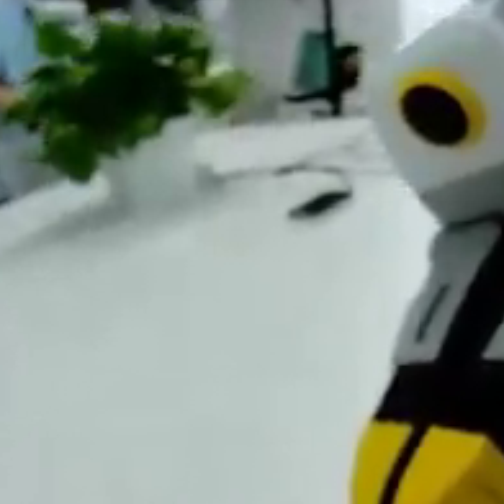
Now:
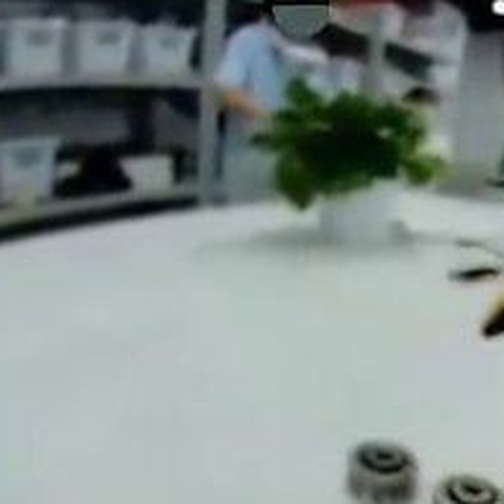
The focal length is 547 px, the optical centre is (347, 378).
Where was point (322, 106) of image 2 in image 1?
[86, 50]
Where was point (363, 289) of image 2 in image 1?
[188, 265]
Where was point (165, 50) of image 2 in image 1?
out of view
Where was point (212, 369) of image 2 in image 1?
[11, 488]
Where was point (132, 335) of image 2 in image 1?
out of view
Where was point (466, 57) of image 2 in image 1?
out of view
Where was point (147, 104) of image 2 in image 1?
out of view
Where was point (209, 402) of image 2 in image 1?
out of view
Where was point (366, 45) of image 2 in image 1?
out of view
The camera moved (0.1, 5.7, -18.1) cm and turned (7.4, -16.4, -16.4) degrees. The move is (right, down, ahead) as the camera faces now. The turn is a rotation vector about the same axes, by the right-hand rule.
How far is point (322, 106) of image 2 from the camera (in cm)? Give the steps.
Match in image 1: (86, 50)
Lens distortion: too large to triangulate
Estimated depth ≈ 89.2 cm
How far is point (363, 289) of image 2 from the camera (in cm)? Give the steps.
Match in image 1: (188, 265)
Lens distortion: too large to triangulate
Estimated depth ≈ 70.9 cm
